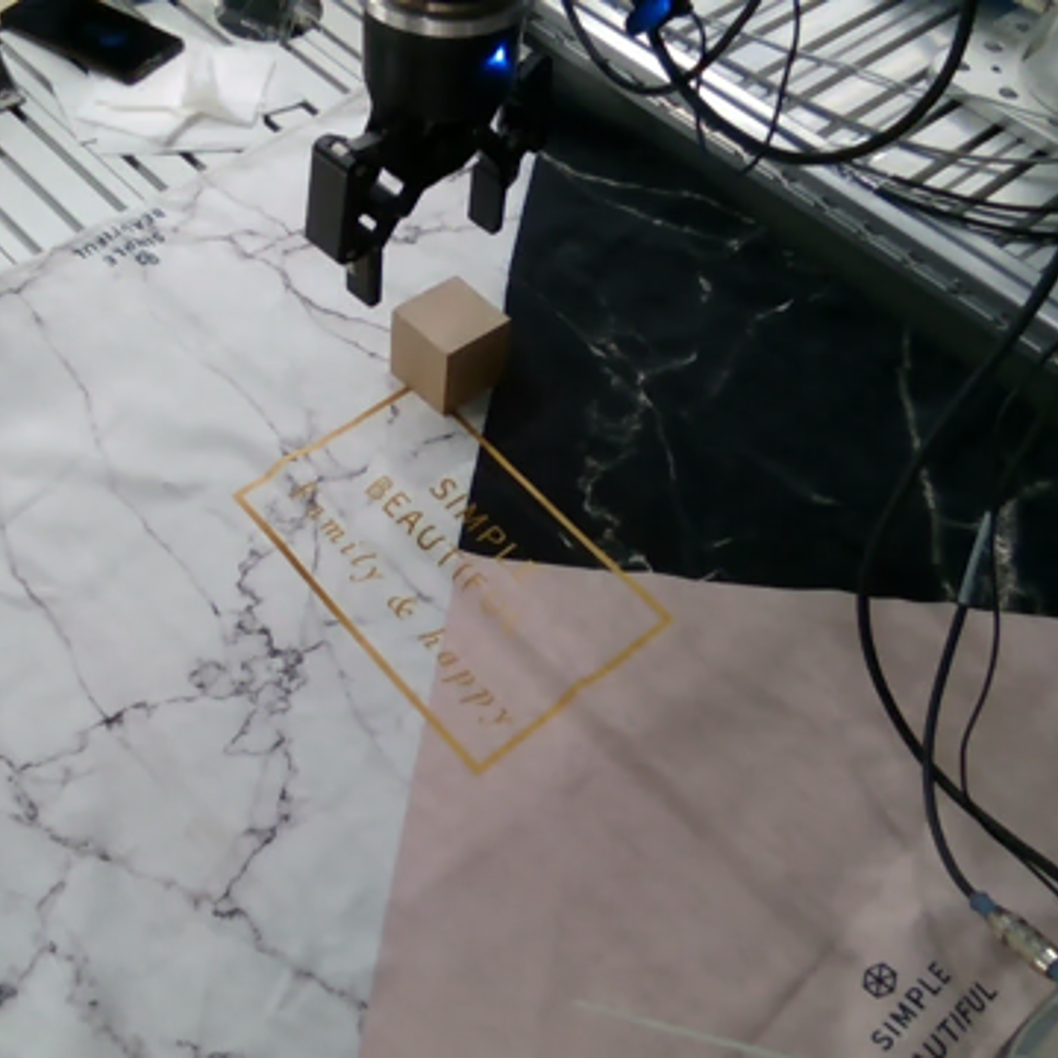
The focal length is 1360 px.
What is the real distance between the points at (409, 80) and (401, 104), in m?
0.014
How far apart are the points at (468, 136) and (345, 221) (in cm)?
8.0
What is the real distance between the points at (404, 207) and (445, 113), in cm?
5.9
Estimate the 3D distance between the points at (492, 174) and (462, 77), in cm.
12.1
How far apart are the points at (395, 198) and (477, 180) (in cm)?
9.3
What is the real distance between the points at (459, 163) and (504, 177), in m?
0.048
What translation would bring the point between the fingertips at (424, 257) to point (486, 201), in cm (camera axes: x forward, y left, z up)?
0.4, -3.4, 3.2
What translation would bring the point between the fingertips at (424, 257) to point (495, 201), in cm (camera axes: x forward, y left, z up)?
-0.2, -3.9, 3.0
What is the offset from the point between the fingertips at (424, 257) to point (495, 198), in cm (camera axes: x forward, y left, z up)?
-0.3, -3.8, 3.1
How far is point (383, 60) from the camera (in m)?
0.623
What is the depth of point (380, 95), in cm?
63.8
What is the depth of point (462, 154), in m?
0.691
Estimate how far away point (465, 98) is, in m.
0.626
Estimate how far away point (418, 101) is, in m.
0.627
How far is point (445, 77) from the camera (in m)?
0.616
